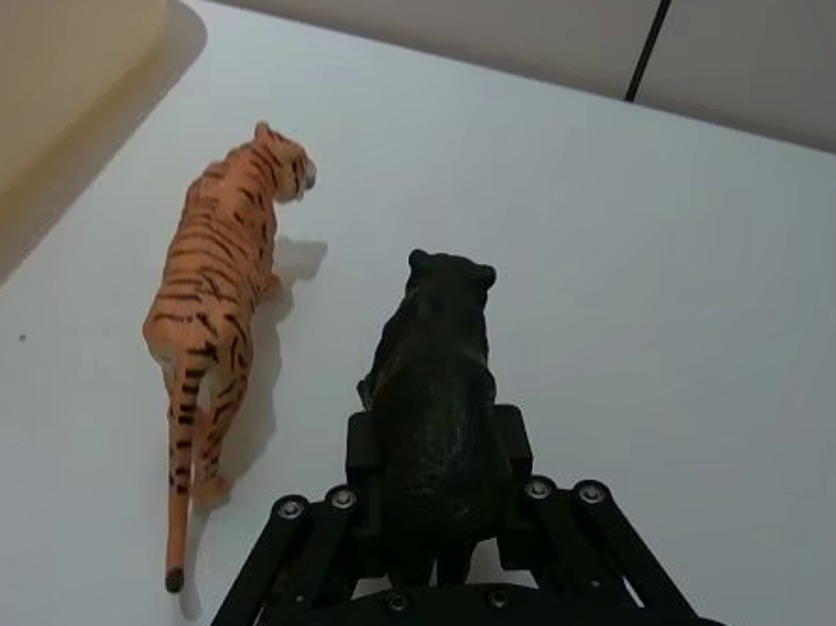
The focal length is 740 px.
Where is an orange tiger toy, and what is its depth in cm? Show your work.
Pixel: (218, 306)
Edge pixels: (146, 336), (250, 365)
Span in the image = √((250 − 146)² + (365 − 336)²) = 108 px
Real span ≈ 2.5 cm
Depth = focal length × real span ÷ span in the image = 740 × 2.5 ÷ 108 = 17.1 cm
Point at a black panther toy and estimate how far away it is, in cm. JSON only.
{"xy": [437, 343], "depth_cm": 16.3}
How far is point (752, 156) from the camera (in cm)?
34.1
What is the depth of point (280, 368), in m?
0.22
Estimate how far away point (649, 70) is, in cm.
35.6
